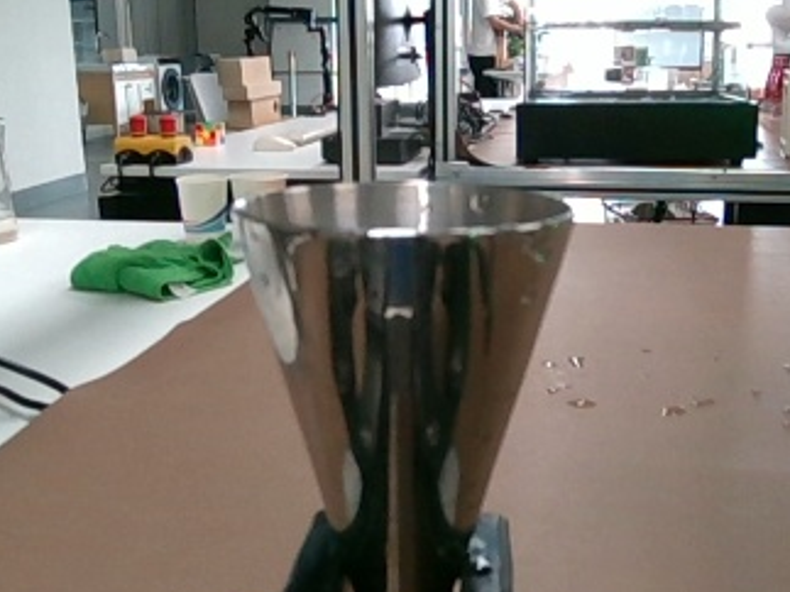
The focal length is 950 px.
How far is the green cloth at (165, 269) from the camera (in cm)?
99.2
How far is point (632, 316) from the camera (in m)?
0.868
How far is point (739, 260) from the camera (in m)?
1.078
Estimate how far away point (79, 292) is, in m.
0.996
